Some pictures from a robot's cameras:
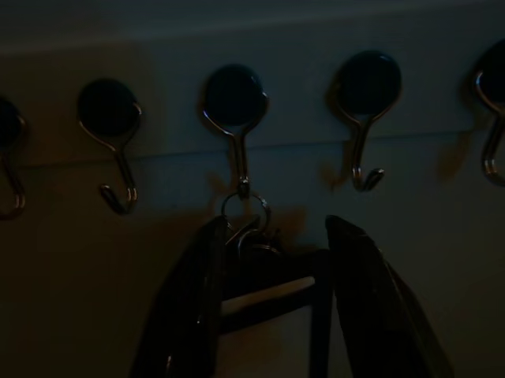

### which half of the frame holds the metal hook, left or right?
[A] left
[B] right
B

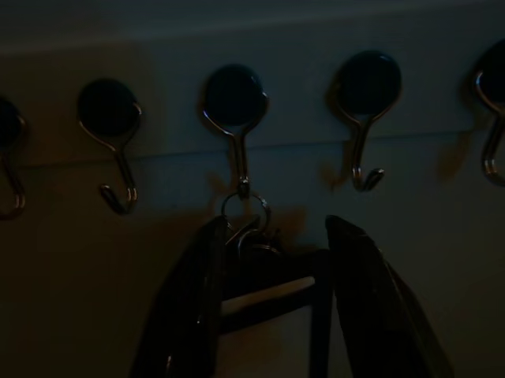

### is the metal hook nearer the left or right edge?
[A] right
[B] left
A

